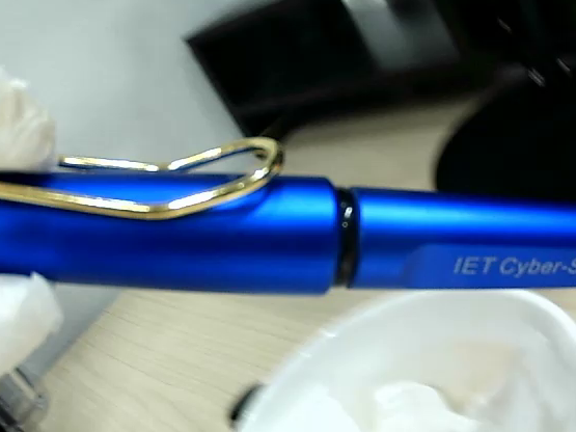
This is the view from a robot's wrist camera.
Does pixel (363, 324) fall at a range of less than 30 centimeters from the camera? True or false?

True

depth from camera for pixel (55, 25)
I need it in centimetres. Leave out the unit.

44

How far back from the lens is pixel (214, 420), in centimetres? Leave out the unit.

27

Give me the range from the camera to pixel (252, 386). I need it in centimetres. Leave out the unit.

27

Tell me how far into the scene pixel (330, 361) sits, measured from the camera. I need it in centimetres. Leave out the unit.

16

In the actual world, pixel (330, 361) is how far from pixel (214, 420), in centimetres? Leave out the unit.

14

